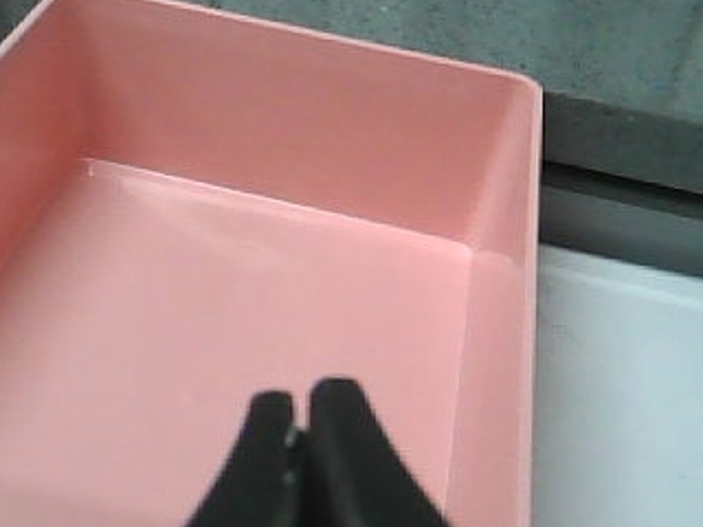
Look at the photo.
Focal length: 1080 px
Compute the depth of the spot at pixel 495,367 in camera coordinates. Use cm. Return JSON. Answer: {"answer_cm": 41.8}
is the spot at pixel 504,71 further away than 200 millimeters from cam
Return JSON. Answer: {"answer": true}
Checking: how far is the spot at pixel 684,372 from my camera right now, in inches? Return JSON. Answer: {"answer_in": 20.9}
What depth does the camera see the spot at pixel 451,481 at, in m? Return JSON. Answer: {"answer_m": 0.446}
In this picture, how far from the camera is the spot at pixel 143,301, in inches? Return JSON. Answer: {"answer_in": 19.5}
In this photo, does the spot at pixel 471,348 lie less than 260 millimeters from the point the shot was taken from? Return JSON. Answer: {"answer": false}
